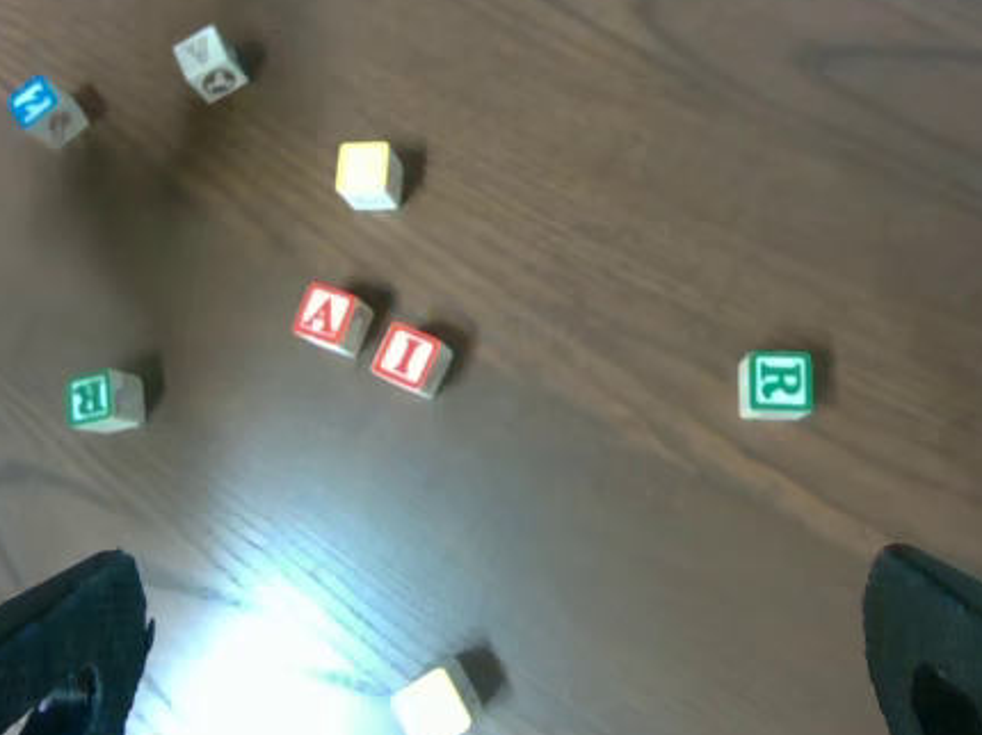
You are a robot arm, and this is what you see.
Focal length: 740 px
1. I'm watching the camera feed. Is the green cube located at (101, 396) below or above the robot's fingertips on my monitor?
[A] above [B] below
A
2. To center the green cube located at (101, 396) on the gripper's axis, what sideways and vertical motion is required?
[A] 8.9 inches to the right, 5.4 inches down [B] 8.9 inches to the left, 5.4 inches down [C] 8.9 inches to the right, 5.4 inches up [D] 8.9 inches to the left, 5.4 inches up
B
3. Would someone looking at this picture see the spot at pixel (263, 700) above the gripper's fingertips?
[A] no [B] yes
A
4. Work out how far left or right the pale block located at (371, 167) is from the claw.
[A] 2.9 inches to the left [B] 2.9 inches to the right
A
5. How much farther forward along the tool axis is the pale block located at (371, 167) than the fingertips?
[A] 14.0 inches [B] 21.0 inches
A
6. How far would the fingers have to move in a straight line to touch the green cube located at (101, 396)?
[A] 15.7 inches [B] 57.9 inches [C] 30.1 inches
A
